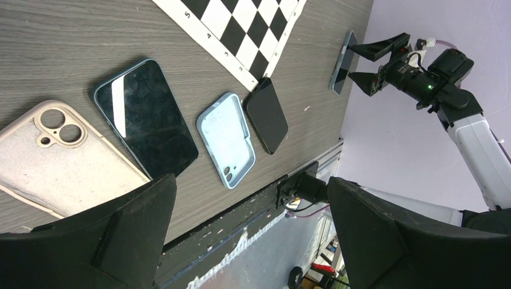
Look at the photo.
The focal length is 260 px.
Laterally, the phone case at <62, 176> lies away from the gripper tips by 16.6 centimetres to the left.
Along the gripper's pointing direction, the phone case at <62, 176> lies ahead of the fingertips by 4.4 centimetres.
